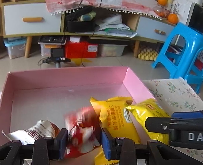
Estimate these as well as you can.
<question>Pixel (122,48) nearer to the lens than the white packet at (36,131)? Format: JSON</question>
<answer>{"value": false}</answer>
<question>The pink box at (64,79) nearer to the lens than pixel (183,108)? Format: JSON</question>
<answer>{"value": true}</answer>
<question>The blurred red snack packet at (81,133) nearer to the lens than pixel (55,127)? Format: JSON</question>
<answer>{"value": true}</answer>
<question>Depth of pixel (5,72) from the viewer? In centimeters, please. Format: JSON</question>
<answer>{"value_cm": 79.2}</answer>
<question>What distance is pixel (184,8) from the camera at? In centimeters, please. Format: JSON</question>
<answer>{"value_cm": 110.0}</answer>
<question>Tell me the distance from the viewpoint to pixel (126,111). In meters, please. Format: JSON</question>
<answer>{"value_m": 0.209}</answer>
